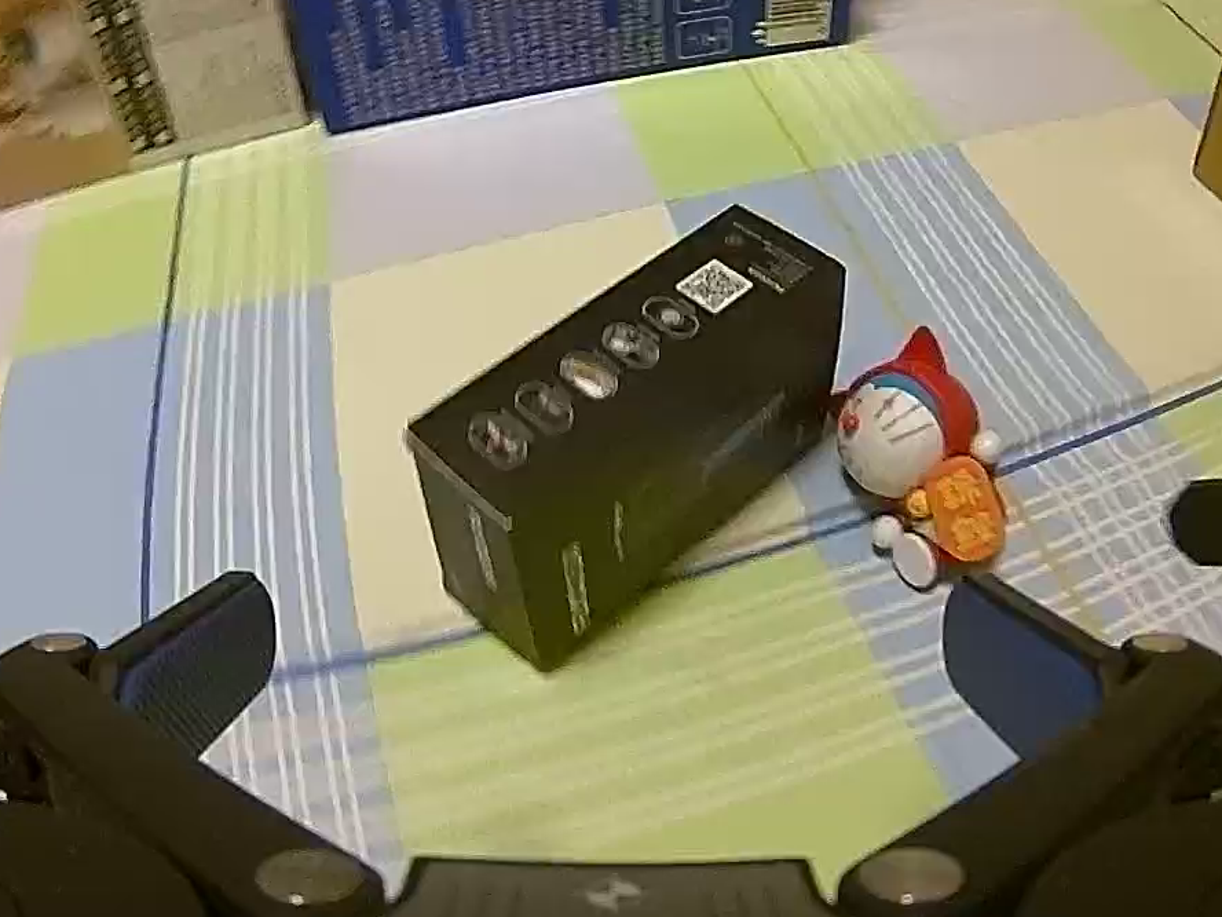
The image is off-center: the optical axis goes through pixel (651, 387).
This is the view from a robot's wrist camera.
Roughly where is the small cat figurine relative to the camera, in cm? Use x right, y down, z forward for the axes and give x, y, z. 9.3, 3.7, 30.0
